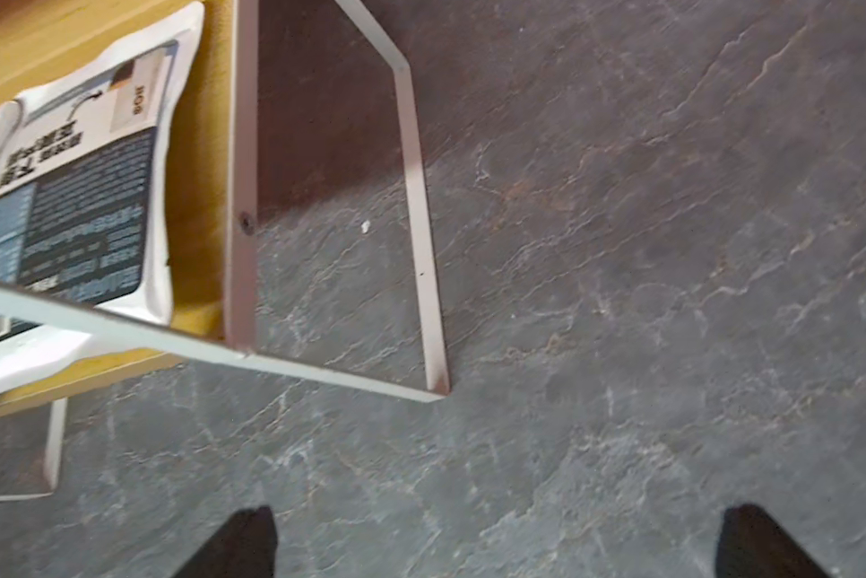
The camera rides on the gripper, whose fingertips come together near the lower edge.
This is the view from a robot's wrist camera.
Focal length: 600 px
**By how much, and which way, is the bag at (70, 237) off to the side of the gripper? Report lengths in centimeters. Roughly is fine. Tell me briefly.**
14cm to the left, roughly.

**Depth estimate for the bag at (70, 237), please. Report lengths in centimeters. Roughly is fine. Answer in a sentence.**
It's roughly 19cm from the lens.

